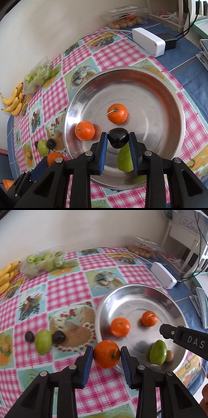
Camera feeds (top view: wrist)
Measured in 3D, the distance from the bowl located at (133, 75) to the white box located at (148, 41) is 11.2 cm.
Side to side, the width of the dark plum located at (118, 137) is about 2.7 cm.
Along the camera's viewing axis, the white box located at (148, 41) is 19.3 cm out.
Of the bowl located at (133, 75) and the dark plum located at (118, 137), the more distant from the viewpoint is the bowl.
